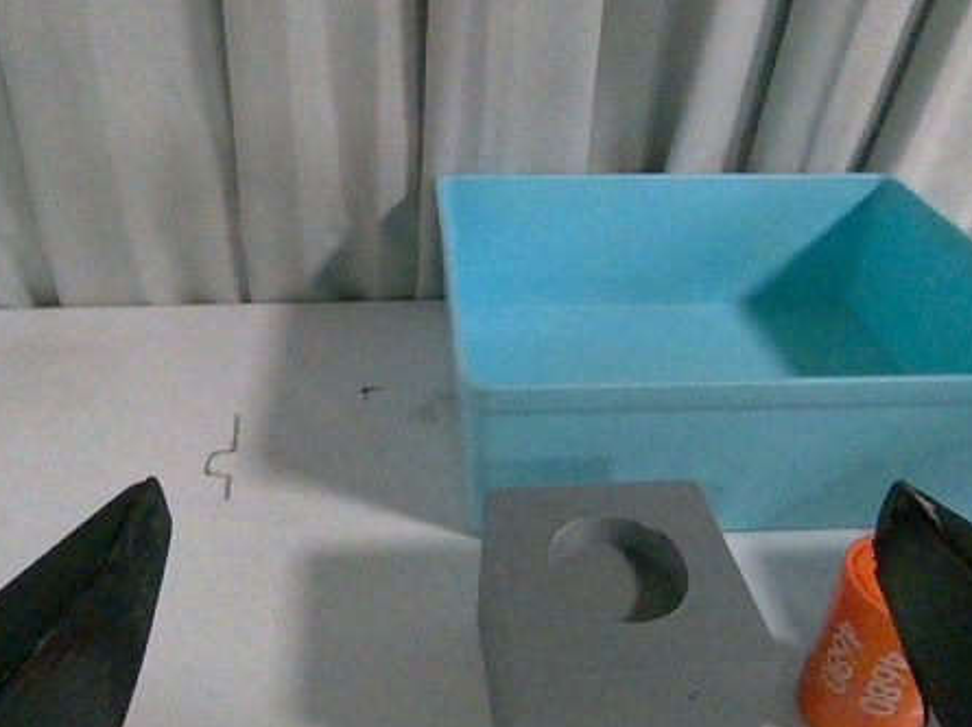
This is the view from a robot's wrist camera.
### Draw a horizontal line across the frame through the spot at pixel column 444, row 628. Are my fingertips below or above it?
above

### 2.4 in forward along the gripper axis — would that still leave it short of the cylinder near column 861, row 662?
yes

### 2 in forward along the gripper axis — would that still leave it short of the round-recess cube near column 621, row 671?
yes

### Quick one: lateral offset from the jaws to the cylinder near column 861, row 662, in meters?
right 0.15 m

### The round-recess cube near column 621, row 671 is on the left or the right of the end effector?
right

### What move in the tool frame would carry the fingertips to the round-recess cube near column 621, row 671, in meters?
right 0.05 m, down 0.17 m, forward 0.11 m

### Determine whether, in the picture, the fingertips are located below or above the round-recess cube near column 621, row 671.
above

